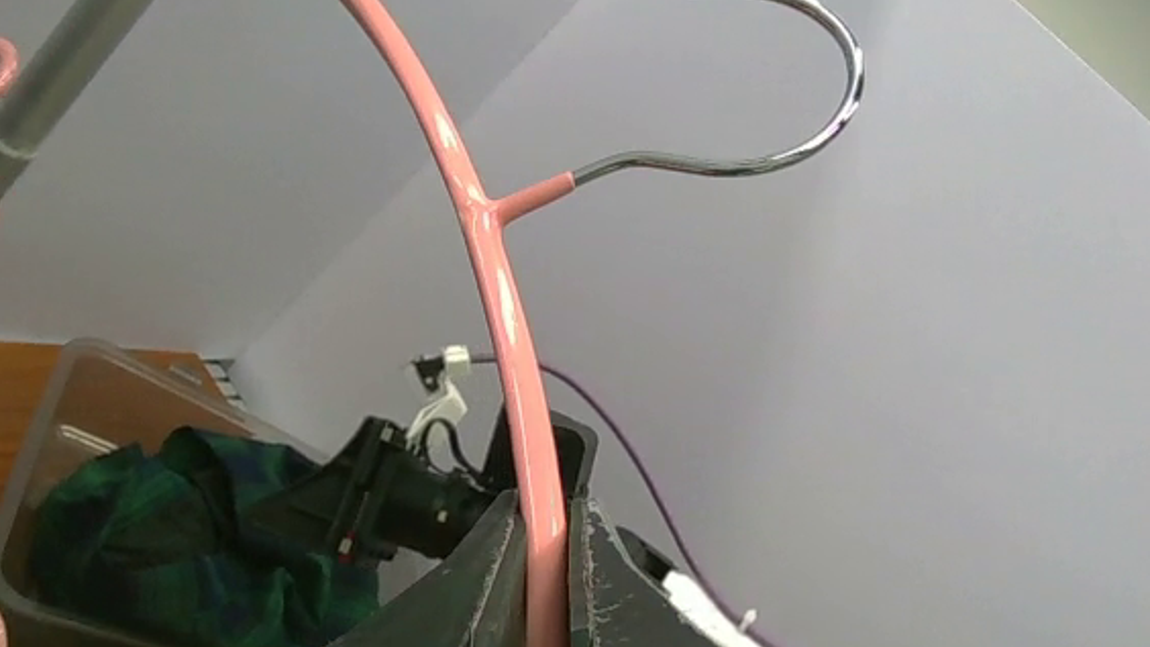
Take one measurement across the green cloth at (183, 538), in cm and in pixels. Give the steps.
Actual span ≈ 28.5 cm
Opposite edges: (37, 511), (374, 574)
Apparent span = √((374 - 37)² + (574 - 511)²) = 343 px
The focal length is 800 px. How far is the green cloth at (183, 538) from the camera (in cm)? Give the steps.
Depth = focal length × actual span / apparent span = 800 × 28.5 / 343 = 66.5 cm
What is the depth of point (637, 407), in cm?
85.8
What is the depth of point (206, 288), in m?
0.896
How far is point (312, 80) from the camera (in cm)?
75.5
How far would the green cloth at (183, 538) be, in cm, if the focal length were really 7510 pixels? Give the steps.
Depth = focal length × actual span / apparent span = 7510 × 28.5 / 343 = 624.0 cm
